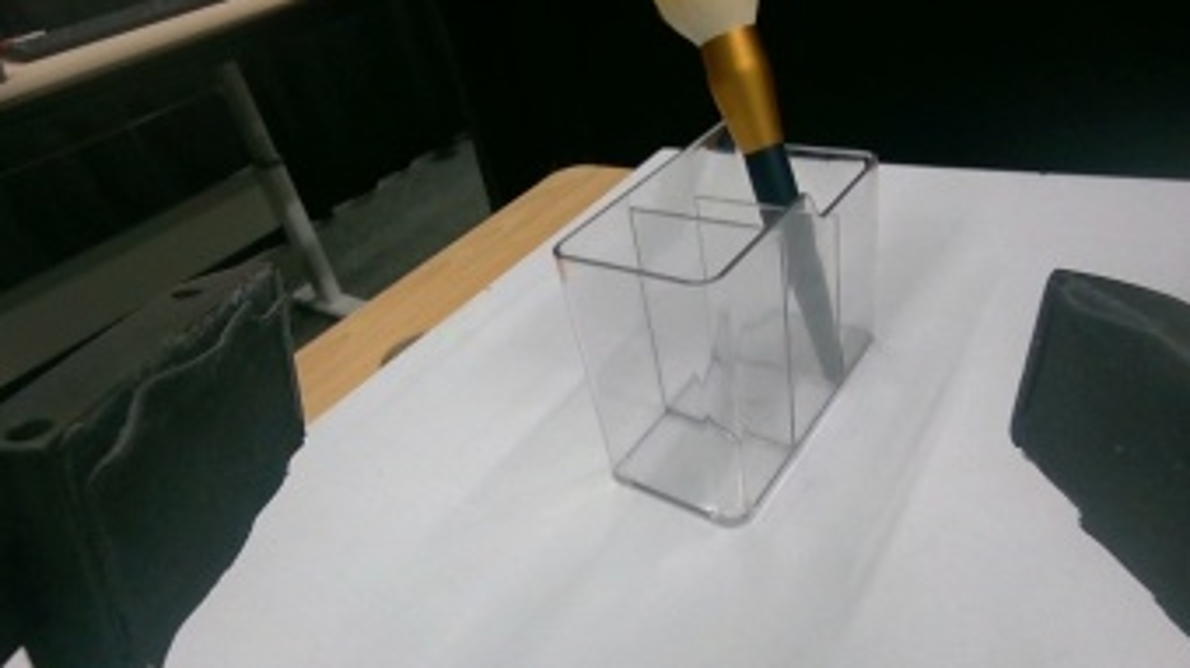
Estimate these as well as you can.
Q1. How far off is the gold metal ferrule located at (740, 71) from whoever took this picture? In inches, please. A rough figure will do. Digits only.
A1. 12

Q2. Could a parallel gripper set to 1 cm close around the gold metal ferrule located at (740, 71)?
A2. No.

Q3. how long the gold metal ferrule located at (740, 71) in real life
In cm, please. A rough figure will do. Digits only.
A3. 5

